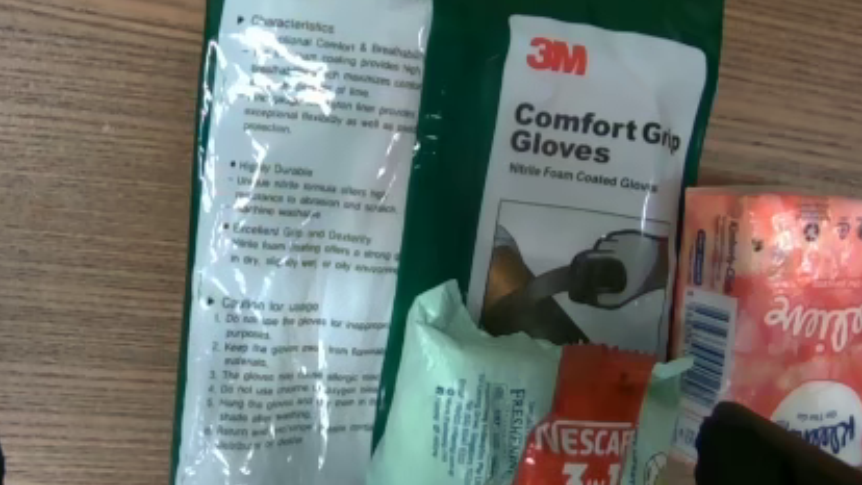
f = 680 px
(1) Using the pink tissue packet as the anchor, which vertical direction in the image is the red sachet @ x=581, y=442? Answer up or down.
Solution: Down.
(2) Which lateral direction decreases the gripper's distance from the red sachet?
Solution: Right.
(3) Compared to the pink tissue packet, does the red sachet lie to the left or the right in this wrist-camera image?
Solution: Left.
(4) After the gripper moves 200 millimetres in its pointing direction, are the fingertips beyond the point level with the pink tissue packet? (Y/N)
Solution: Y.
